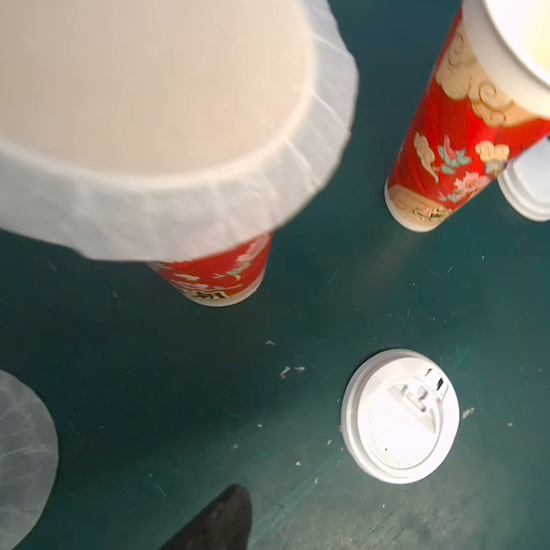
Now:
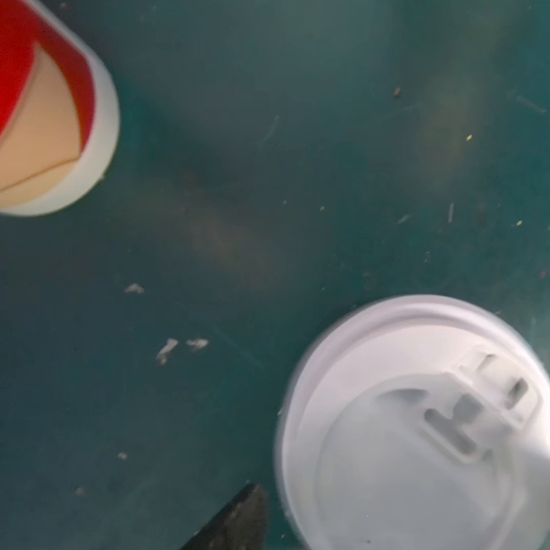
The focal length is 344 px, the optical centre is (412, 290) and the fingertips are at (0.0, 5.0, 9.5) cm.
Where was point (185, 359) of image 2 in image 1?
[294, 375]
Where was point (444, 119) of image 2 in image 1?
[403, 275]
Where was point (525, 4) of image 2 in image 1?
[431, 236]
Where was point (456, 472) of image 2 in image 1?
[418, 416]
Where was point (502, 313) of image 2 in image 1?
[429, 355]
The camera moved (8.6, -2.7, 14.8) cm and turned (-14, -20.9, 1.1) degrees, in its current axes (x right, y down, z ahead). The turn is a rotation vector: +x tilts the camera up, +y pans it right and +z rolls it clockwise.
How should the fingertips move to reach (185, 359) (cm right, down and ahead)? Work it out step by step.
Match in image 1: (294, 375)
Lens distortion: small
Without the rotation = (294, 375) rotated by (14, 20.9, -1.1) degrees = (427, 287)
Parallax in x = 427 - 185 = 242 px
Pixels from centre = 427 - 412 = 15 px
Depth = (focal length * move right - pixels from centre * move ahead) / parallax = (344 * 8.6 - 15 * 14.8) / 242 = (2958.4 - 222) / 242 = 2736.4 / 242 = 11.3 cm
Right of the camera: about -7.4 cm
Down from the camera: about 2.1 cm
From the fingertips = (right, down, depth) - fingertips = (-7.4, 2.1, 11.3) - (0.0, 5.0, 9.5) = (-7.4, -2.9, 1.8) cm
Is that point where the fingertips would close? no
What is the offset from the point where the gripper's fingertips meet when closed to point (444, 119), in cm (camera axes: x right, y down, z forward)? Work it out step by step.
Match in image 1: (403, 275)
Lens distortion: small
Without the rotation = (403, 275) rotated by (14, 20.9, -1.1) degrees = (535, 182)
Parallax in x = 535 - 444 = 91 px
Pixels from centre = 535 - 412 = 123 px
Depth = (focal length * move right - pixels from centre * move ahead) / parallax = (344 * 8.6 - 123 * 14.8) / 91 = (2958.4 - 1820.4) / 91 = 1138 / 91 = 12.5 cm
Right of the camera: about 1.2 cm
Down from the camera: about -5.9 cm
From the fingertips = (right, down, depth) - fingertips = (1.2, -5.9, 12.5) - (0.0, 5.0, 9.5) = (1.2, -10.9, 3.0) cm
Is that point where the fingertips would close? no
